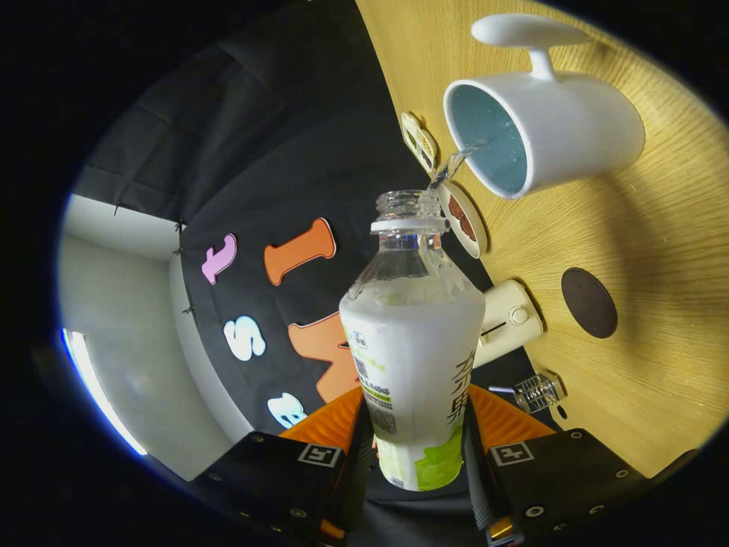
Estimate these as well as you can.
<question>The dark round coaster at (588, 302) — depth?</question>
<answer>17.2 cm</answer>
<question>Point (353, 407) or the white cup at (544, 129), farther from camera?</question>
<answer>point (353, 407)</answer>
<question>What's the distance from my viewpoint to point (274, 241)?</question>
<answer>88.7 cm</answer>
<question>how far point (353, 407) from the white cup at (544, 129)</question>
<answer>16.3 cm</answer>
